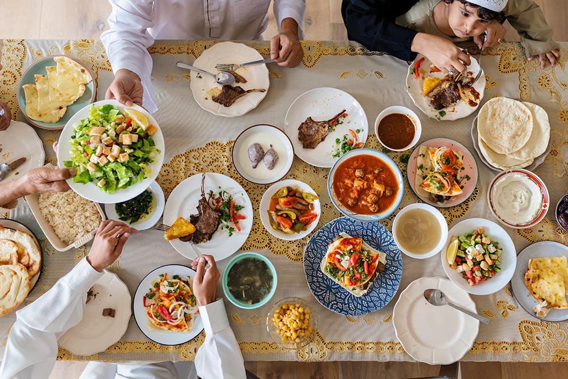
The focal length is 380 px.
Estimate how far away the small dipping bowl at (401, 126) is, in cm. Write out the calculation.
Edge pixels: (374, 128), (421, 128)
True size ≈ 30.4 cm
Apparent size = 421 - 374 = 47 px
Distance = focal length · true size / apparent size = 380 · 30.4 / 47 = 245.8 cm
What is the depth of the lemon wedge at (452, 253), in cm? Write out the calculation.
Edge pixels: (456, 237), (449, 264)
True size ≈ 17.1 cm
Apparent size = √((456 - 449)² + (264 - 237)²) = 28 px
Distance = focal length · true size / apparent size = 380 · 17.1 / 28 = 232.1 cm
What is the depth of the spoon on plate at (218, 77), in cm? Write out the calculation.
Edge pixels: (177, 66), (235, 79)
True size ≈ 38.4 cm
Apparent size = √((235 - 177)² + (79 - 66)²) = 59 px
Distance = focal length · true size / apparent size = 380 · 38.4 / 59 = 247.3 cm
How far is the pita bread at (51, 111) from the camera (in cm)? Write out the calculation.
Edge pixels: (22, 87), (62, 116)
True size ≈ 30.8 cm
Apparent size = √((62 - 22)² + (116 - 87)²) = 49 px
Distance = focal length · true size / apparent size = 380 · 30.8 / 49 = 238.9 cm
